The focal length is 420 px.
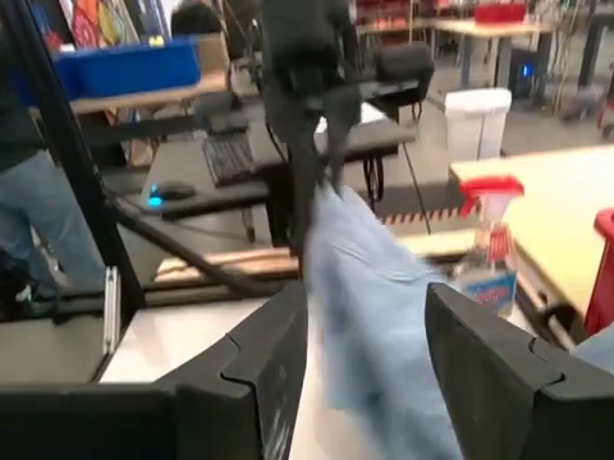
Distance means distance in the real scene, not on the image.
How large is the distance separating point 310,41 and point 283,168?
0.811 m

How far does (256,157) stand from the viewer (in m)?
1.096

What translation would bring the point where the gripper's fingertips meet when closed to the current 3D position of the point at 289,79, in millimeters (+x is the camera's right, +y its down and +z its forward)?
(-28, -124, 182)

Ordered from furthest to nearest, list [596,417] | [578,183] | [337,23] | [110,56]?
[110,56]
[578,183]
[337,23]
[596,417]

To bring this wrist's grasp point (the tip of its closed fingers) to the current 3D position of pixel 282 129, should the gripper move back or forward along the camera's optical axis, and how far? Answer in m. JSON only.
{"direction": "forward", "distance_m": 0.201}

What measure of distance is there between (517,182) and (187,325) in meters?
0.615

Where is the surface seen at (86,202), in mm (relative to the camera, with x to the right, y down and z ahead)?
(-366, -46, 703)

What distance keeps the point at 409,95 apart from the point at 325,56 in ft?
0.270

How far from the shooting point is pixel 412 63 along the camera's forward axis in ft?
0.975

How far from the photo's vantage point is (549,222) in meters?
0.801

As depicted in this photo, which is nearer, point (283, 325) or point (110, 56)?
point (283, 325)

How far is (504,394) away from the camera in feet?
0.210

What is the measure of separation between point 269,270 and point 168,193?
39.4 cm

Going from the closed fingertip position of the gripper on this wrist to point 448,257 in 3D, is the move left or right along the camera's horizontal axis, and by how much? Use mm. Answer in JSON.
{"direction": "right", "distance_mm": 276}

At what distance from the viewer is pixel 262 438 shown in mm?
63

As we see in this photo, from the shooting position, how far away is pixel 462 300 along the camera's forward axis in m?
0.089

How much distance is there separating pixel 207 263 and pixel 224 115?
535mm

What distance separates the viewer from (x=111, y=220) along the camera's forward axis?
730 mm

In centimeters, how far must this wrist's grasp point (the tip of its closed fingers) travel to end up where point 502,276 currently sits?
57.0

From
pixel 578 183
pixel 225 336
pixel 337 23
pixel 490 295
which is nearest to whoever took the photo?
pixel 225 336

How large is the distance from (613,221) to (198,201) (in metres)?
0.875

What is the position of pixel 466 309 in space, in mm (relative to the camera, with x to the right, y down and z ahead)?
(33, 17, 84)

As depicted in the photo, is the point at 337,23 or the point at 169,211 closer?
the point at 337,23

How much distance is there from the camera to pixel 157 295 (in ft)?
2.801

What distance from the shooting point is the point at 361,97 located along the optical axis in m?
0.305

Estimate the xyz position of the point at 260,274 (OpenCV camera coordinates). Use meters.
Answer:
(-0.095, 0.091, 0.862)

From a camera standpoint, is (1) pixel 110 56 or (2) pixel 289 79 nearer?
(2) pixel 289 79
